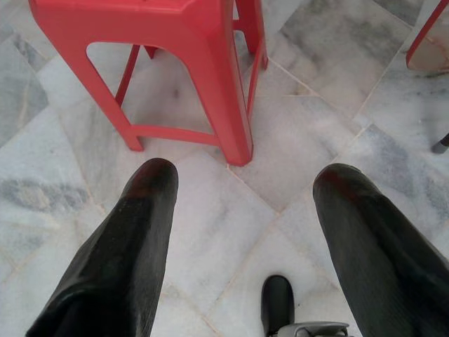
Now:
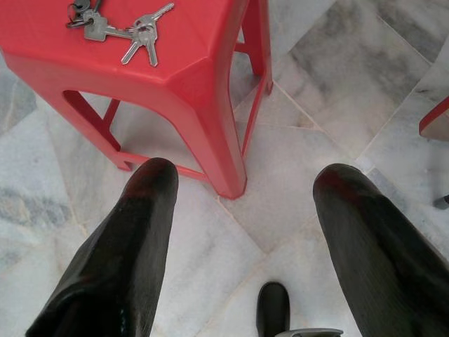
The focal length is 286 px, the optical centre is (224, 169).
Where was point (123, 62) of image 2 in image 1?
out of view
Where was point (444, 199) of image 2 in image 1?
[441, 142]
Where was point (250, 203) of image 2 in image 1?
[258, 167]
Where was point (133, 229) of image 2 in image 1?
on the gripper
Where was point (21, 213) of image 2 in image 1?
[40, 201]
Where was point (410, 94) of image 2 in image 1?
[396, 55]
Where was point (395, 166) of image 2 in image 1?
[390, 120]
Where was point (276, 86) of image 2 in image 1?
[270, 62]
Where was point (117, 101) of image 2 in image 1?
[126, 82]
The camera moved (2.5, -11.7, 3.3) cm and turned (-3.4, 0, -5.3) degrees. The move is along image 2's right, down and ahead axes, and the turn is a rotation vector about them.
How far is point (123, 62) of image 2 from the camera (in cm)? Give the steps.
Same point in image 1: out of view, so can't triangulate
Estimated depth: about 27.1 cm
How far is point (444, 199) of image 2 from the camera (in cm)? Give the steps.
Same point in image 1: (441, 142)
Lens distortion: small
Without the rotation = (441, 142) rotated by (3.4, 0, 5.3) degrees = (445, 145)
Parallax in y = 145 - 199 = -54 px
Pixels from centre = 145 - 169 = -24 px
Depth = (focal length * move down - pixels from centre * move ahead) / parallax = (286 * (-11.7) - (-24) * 3.3) / (-54) = (-3346.2 - (-79.2)) / (-54) = -3267 / (-54) = 60.5 cm
